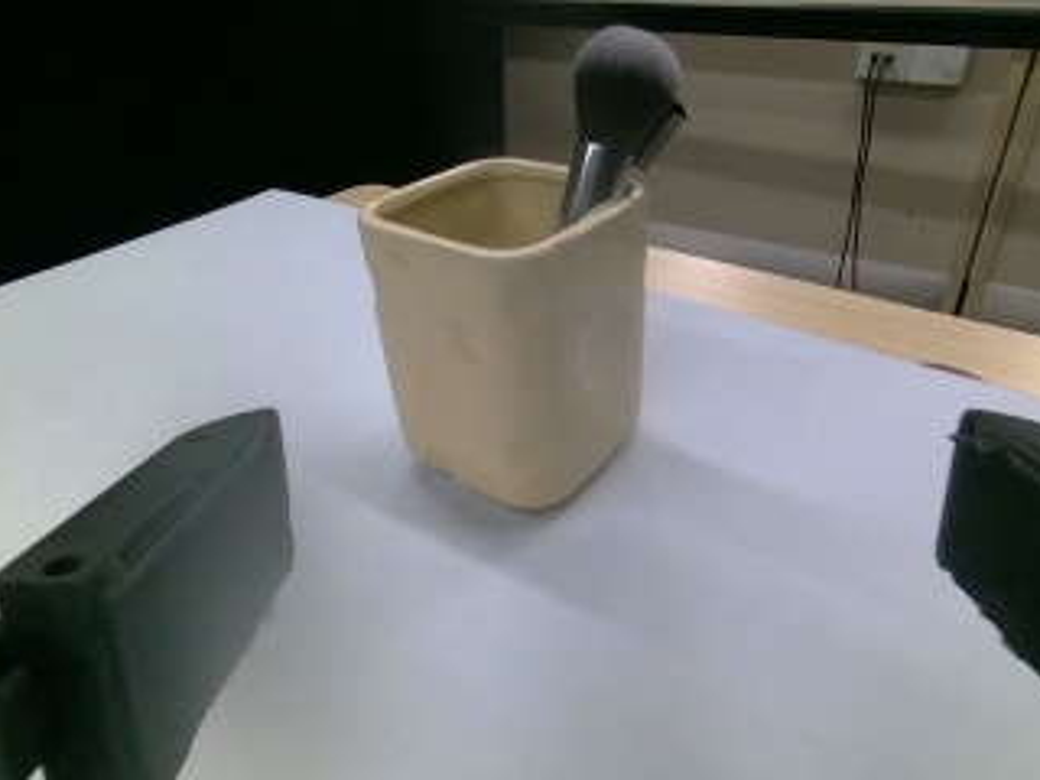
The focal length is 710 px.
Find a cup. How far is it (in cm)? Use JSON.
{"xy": [508, 336], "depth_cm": 22.2}
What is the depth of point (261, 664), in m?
0.22
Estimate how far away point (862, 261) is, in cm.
142.4
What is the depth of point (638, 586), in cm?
23.9
